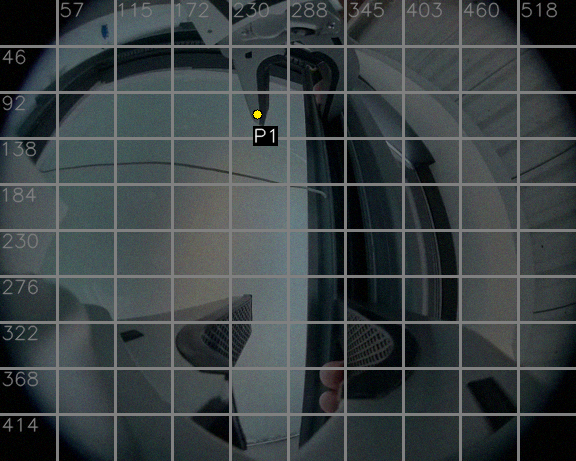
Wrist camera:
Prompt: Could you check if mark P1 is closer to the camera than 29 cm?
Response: yes

